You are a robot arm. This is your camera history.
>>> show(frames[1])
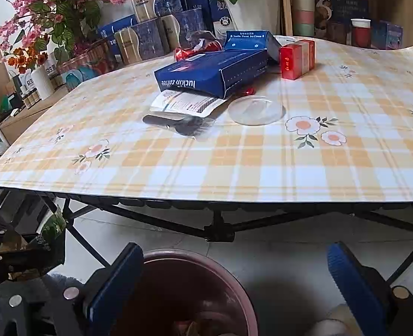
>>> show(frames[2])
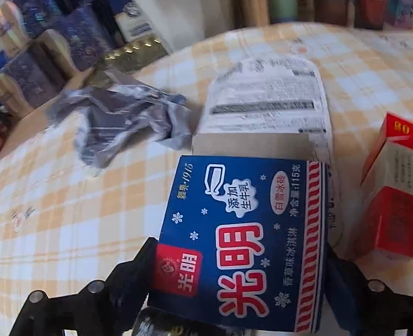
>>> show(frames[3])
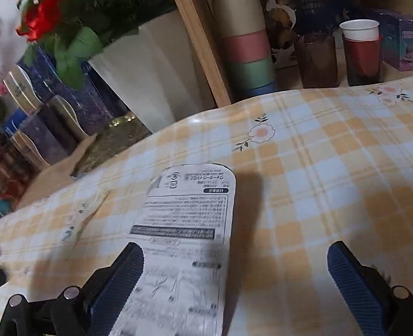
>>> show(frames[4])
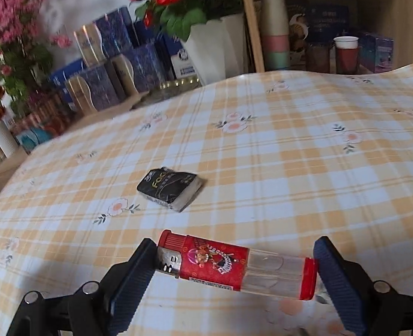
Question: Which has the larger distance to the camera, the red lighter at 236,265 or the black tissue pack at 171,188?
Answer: the black tissue pack

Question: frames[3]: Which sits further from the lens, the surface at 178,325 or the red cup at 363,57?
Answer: the red cup at 363,57

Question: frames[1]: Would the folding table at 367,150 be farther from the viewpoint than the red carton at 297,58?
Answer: no

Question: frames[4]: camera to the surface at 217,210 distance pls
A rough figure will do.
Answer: 233 mm

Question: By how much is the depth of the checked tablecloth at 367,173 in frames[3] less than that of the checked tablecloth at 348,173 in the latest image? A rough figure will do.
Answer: 56 mm

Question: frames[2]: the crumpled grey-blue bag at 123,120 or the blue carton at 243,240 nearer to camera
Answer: the blue carton

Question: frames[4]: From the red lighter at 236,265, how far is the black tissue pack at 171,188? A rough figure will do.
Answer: 157 mm

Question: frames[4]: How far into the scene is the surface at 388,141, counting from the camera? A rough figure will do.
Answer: 240 mm

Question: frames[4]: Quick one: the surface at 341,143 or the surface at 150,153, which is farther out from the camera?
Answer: the surface at 150,153

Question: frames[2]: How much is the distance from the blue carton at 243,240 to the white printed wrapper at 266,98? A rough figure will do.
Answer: 119 mm

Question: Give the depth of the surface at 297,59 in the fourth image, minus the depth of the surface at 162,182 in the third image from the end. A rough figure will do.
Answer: 433 mm

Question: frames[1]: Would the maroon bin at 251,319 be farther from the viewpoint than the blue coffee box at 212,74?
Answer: no

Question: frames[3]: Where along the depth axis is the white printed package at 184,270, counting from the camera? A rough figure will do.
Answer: 154 mm

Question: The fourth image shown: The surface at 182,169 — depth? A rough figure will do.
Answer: 304 mm

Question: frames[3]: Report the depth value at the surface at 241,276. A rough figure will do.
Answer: 153 mm

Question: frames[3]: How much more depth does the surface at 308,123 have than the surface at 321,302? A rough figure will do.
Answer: 124 mm

